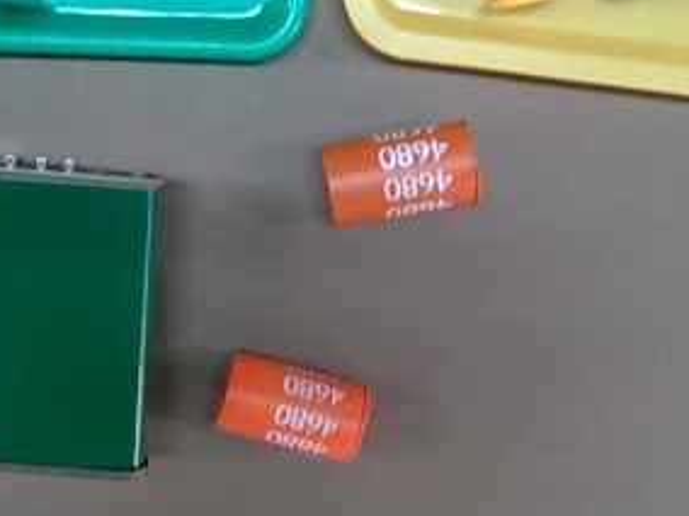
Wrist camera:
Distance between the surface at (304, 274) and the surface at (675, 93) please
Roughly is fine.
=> 220 mm
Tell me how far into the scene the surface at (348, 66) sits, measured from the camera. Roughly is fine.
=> 519 mm
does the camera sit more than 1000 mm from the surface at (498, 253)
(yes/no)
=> no
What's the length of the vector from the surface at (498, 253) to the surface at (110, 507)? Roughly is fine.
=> 280 mm
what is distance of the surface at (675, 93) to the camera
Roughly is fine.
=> 517 mm
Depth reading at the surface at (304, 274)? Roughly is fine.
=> 543 mm
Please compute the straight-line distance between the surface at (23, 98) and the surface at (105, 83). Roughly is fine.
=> 46 mm
